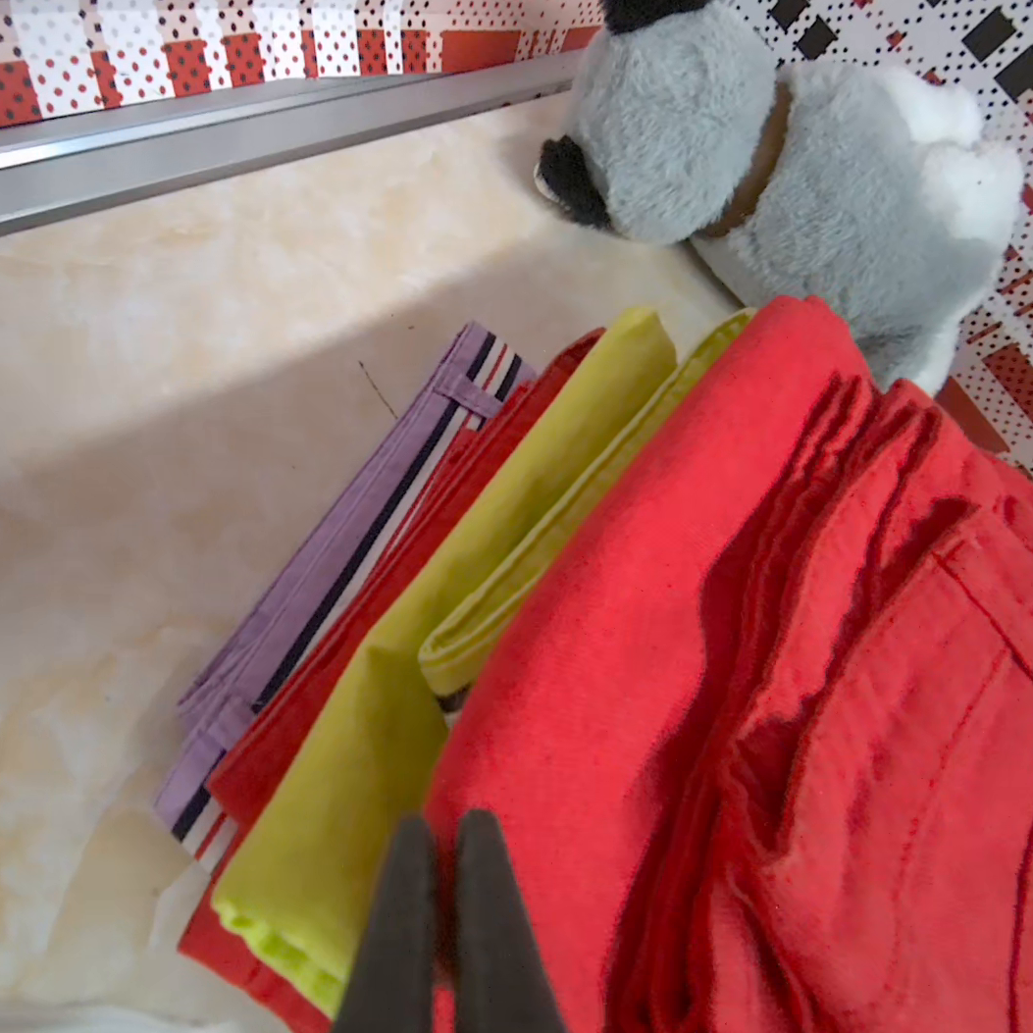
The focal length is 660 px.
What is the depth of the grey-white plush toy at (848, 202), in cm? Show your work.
Actual size ~ 22.7 cm
Edges: (580, 71), (995, 274)
Apparent size = sqrt((995 - 580)**2 + (274 - 71)**2) = 462 px
Depth = focal length * actual size / apparent size = 660 * 22.7 / 462 = 32.4 cm
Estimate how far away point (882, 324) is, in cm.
34.0
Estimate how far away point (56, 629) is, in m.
0.198
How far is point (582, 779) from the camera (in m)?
0.130
